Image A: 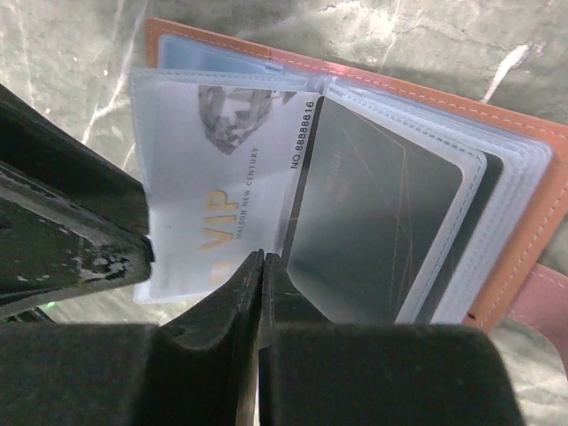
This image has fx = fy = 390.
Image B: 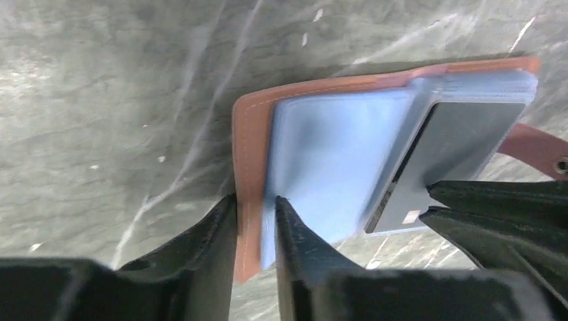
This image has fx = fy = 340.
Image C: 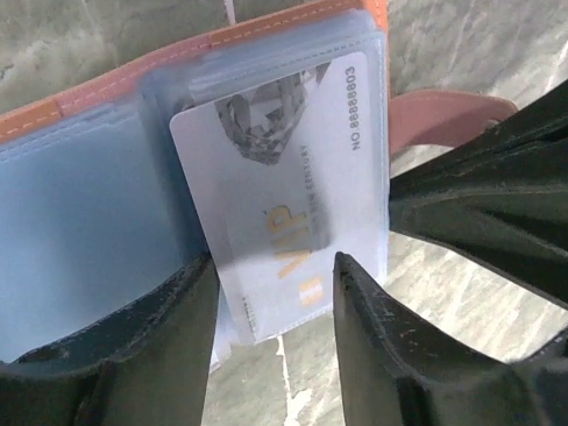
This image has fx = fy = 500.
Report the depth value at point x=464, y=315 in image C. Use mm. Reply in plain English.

Approximately 291 millimetres.

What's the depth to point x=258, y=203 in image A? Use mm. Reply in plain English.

136 millimetres, roughly.

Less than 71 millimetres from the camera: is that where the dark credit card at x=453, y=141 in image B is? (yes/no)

No

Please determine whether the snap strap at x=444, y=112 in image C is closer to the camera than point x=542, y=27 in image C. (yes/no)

Yes

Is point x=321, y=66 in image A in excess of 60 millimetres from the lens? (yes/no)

Yes

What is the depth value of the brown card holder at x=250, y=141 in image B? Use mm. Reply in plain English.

Around 126 millimetres.

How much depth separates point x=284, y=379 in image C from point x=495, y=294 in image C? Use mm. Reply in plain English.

79 millimetres behind.

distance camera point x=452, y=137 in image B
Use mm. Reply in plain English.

Somewhere near 157 millimetres.

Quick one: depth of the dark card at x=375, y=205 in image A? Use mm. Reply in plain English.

I'd say 117 millimetres.

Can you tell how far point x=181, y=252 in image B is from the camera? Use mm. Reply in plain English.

The depth is 84 millimetres.

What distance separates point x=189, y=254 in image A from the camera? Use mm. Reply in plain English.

It's 136 millimetres away.

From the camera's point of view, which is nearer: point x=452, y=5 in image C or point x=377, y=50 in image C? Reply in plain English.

It's point x=377, y=50 in image C.

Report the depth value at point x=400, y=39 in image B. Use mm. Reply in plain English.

133 millimetres or so.

